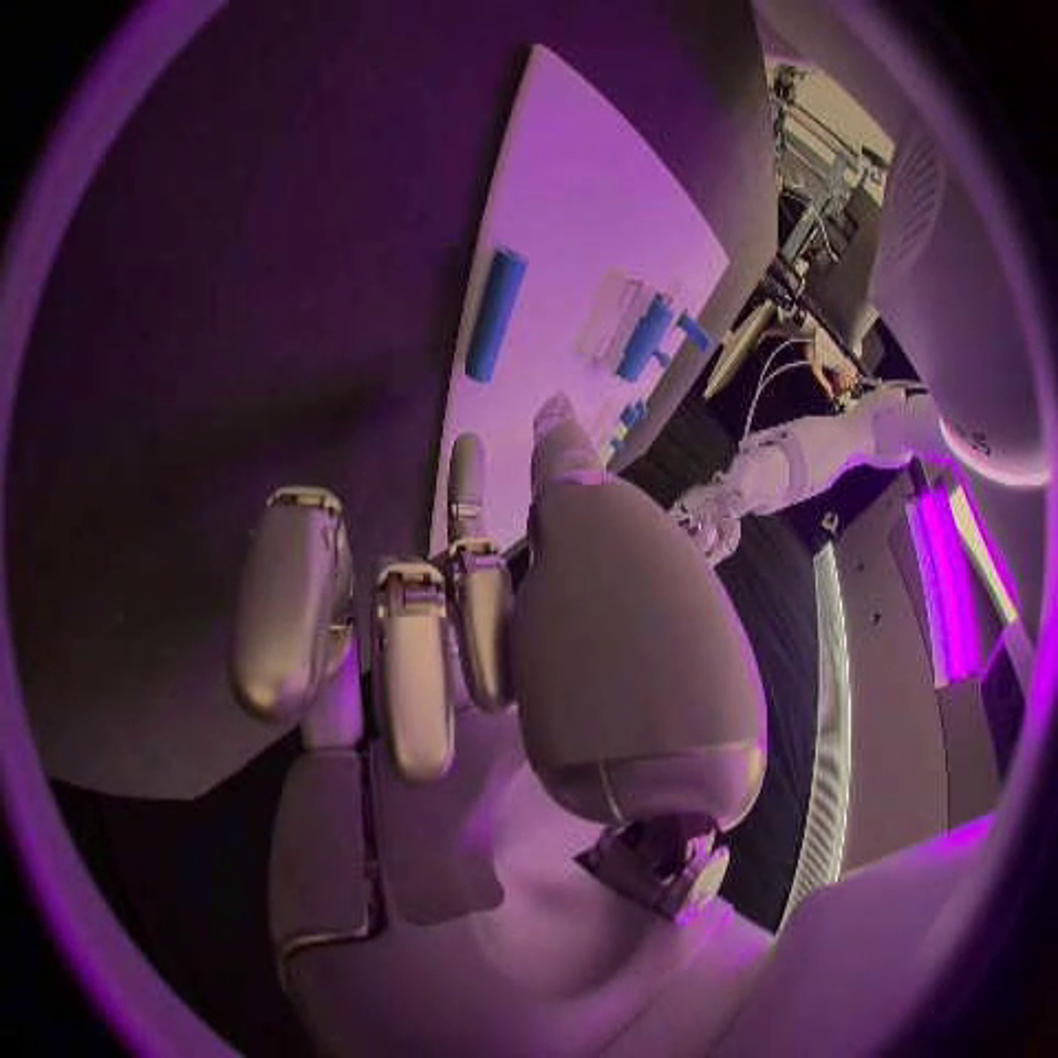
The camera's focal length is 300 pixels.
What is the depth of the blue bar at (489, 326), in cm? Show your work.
Actual span: about 4.9 cm
Edges: (474, 379), (512, 252)
Apparent span = sqrt((512 - 474)^2 + (379 - 252)^2) = 133 px
Distance = focal length * actual span / apparent span = 300 * 4.9 / 133 = 11.1 cm
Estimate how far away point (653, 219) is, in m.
0.149
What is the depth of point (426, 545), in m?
0.245
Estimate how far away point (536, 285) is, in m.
0.137
